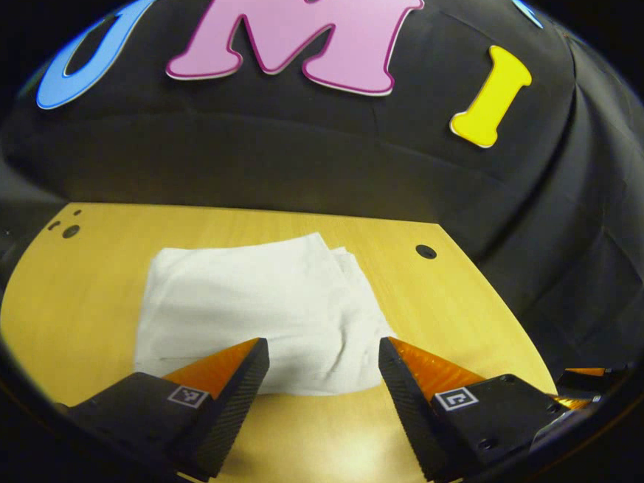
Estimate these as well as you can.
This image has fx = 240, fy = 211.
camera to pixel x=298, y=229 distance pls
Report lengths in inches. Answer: approx. 19.6 in
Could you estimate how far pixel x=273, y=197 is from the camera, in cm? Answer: approx. 47.6 cm
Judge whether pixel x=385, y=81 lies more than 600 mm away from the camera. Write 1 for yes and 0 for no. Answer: 0
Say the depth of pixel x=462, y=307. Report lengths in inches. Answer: approx. 15.6 in
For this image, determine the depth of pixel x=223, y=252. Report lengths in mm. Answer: approx. 391 mm
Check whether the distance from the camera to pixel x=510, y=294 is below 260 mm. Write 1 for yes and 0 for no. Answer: 0
